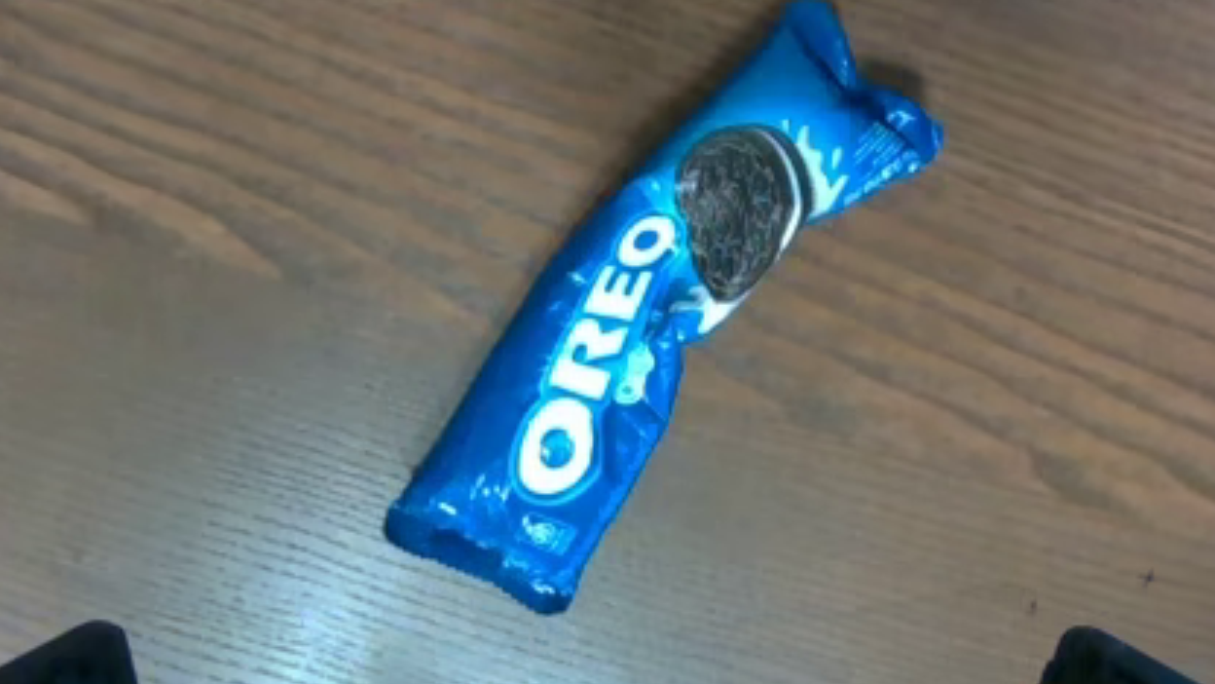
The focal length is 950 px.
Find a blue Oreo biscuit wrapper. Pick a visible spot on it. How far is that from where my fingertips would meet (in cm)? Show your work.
Where the fingertips would meet: pixel (574, 681), depth ≈ 9.5 cm
Blue Oreo biscuit wrapper: pixel (798, 138), depth ≈ 26.1 cm
Ahead = object depth - fingertip depth = 26.1 - 9.5 = 16.6 cm
Right of the fingertips ≈ 6.0 cm
Down from the fingertips ≈ -9.0 cm
Total distance = √(ahead² + right² + down²) = √(16.6² + 6.0² + (-9.0)²) = 19.8 cm
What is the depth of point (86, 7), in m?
0.286
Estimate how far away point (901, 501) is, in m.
0.300
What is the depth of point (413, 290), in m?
0.293
